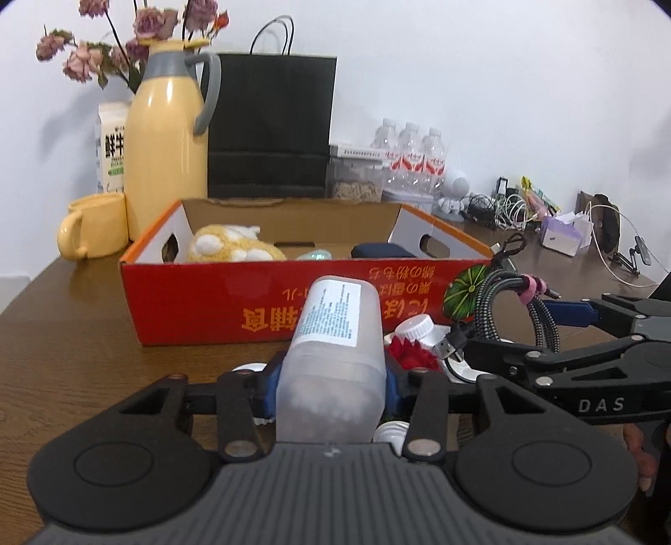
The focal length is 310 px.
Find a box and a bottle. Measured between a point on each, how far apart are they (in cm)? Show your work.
Box: at (180, 301), depth ≈ 20.0 cm
Bottle: at (331, 385), depth ≈ 10.5 cm
Gap across the image ≈ 10.8 cm
Depth gap = 20.0 − 10.5 = 9.5 cm
Distance = √(gap across the image² + depth gap²) = √(10.8² + 9.5²) = 14.4 cm
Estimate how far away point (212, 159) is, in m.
0.516
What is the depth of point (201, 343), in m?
0.222
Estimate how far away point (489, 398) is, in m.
0.079
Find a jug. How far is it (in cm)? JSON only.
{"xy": [168, 114], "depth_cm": 34.4}
